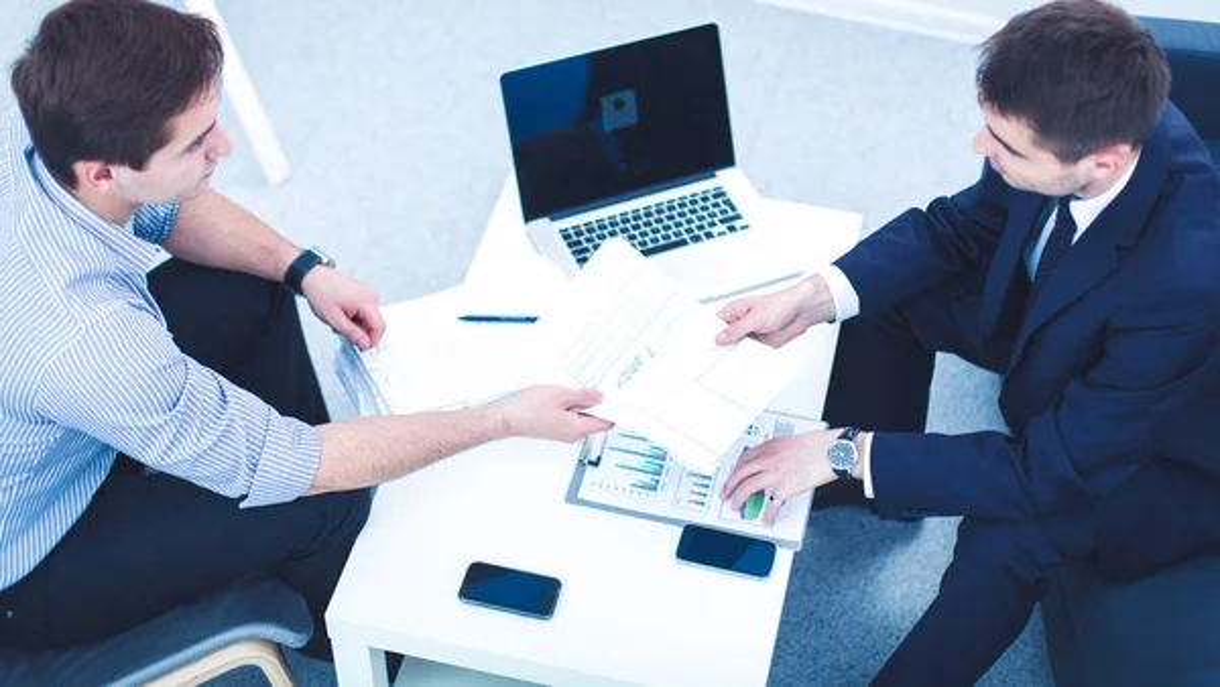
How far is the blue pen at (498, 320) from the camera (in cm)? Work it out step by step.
Edge pixels: (457, 318), (538, 320)
True span parallel to the image plane ≈ 13.1 cm
Apparent span = √((538 - 457)² + (320 - 318)²) = 81 px
Focal length ≈ 1190 px
Depth = focal length · true span / apparent span = 1190 · 13.1 / 81 = 192.5 cm
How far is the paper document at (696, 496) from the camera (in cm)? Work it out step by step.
Edge pixels: (578, 461), (810, 509)
True span parallel to the image plane ≈ 34.9 cm
Apparent span = √((810 - 578)² + (509 - 461)²) = 237 px
Depth = focal length · true span / apparent span = 1190 · 34.9 / 237 = 175.2 cm
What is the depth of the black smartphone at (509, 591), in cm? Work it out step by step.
Edge pixels: (462, 579), (557, 600)
True span parallel to the image plane ≈ 13.5 cm
Apparent span = √((557 - 462)² + (600 - 579)²) = 97 px
Depth = focal length · true span / apparent span = 1190 · 13.5 / 97 = 165.6 cm
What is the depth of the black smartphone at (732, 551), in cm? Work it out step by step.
Edge pixels: (678, 541), (774, 561)
True span parallel to the image plane ≈ 13.8 cm
Apparent span = √((774 - 678)² + (561 - 541)²) = 98 px
Depth = focal length · true span / apparent span = 1190 · 13.8 / 98 = 167.6 cm
